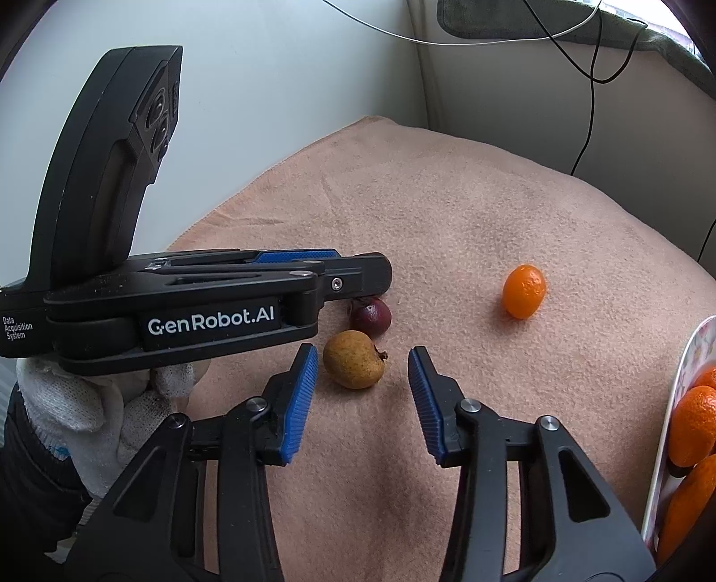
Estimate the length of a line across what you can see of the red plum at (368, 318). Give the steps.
Actual size ≈ 2.2 cm
Opposite edges: (349, 318), (391, 318)
Size in the image = 391 - 349 = 42 px
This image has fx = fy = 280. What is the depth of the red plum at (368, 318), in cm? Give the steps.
Depth = focal length * actual size / size in the image = 280 * 2.2 / 42 = 14.7 cm
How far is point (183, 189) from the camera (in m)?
0.22
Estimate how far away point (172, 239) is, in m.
0.23
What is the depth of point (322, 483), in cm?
10.1
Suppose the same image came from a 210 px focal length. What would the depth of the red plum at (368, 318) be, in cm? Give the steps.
Depth = focal length * actual size / size in the image = 210 * 2.2 / 42 = 11.0 cm
